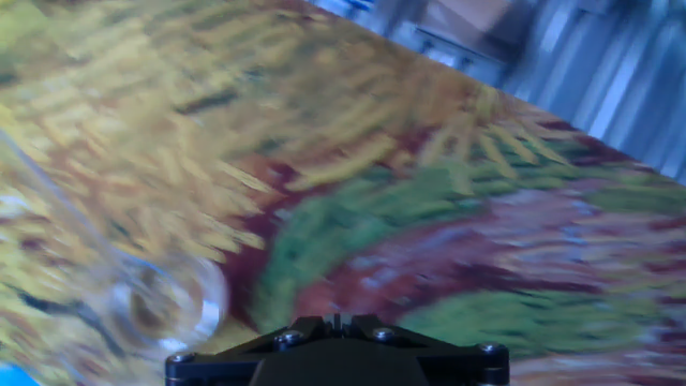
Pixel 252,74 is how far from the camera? ~455 millimeters
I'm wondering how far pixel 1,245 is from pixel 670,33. ~660 millimeters
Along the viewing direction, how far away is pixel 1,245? ~445 millimeters
